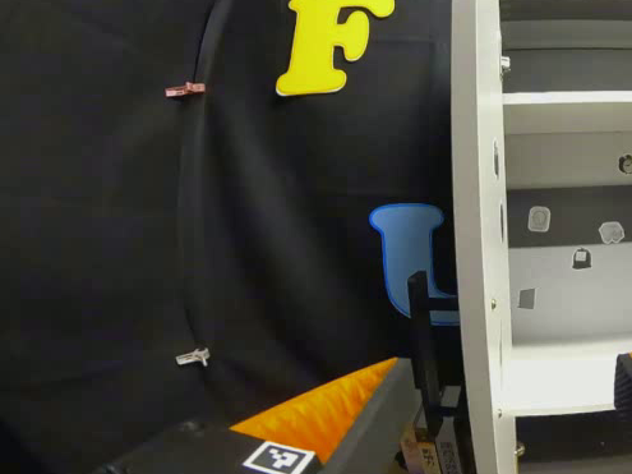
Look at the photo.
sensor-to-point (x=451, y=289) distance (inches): 30.4
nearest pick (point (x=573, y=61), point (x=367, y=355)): point (x=573, y=61)
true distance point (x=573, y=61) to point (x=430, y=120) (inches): 12.3
